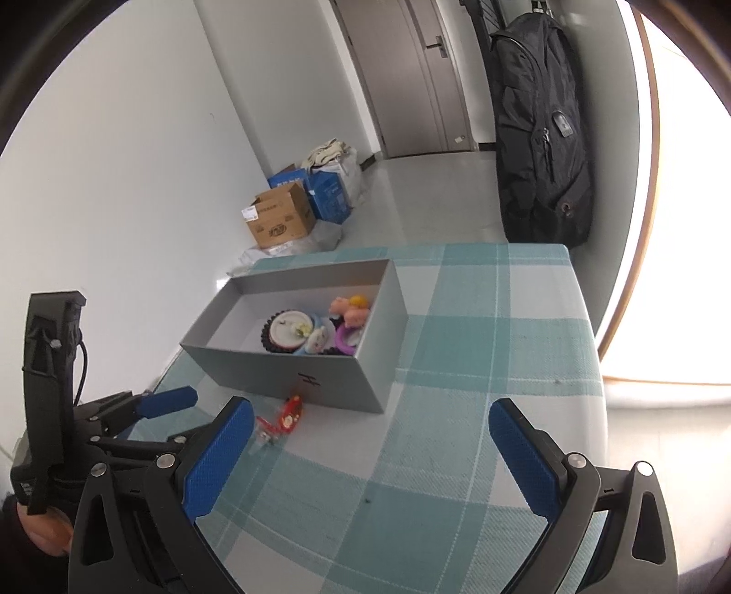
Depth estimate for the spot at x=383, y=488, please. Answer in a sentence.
The spot at x=383, y=488 sits about 5.9 inches away.
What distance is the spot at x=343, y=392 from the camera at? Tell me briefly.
About 7.0 inches.
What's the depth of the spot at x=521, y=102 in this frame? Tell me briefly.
Close to 10.4 inches.
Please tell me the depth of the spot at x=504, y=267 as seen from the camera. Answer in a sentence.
The camera is 10.2 inches from the spot at x=504, y=267.
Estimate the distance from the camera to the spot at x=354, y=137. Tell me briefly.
About 79.6 inches.
